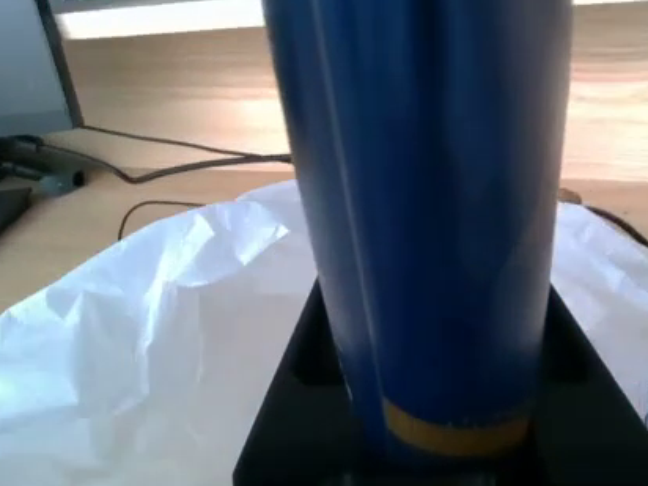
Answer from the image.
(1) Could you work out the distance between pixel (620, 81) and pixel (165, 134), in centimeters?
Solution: About 44.5 cm.
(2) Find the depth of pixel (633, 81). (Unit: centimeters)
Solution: About 37.3 cm.
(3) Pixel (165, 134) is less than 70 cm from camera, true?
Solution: Yes.
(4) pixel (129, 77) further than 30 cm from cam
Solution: Yes.
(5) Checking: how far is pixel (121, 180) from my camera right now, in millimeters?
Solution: About 589 mm.
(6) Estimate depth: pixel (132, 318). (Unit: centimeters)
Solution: About 15.5 cm.
